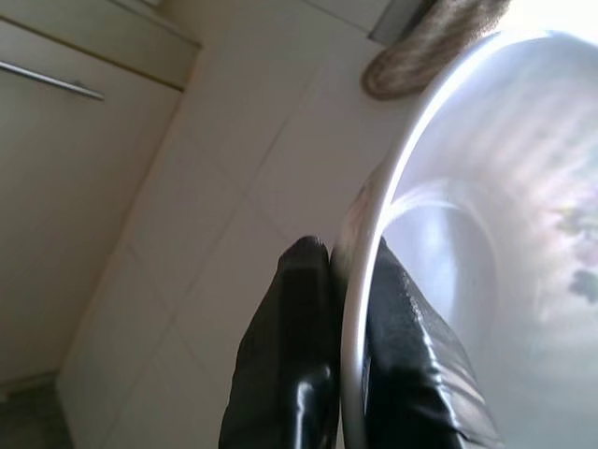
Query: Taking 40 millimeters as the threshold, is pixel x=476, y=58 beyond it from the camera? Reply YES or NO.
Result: YES
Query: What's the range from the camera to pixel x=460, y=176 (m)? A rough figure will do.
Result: 0.13 meters.
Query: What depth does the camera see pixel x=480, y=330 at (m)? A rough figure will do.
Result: 0.15 meters from the camera.
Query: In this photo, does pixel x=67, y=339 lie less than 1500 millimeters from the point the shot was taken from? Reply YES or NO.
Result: YES
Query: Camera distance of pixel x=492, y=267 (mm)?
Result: Depth: 143 millimeters.
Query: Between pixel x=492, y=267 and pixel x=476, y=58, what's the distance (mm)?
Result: It comes to 97 millimeters.
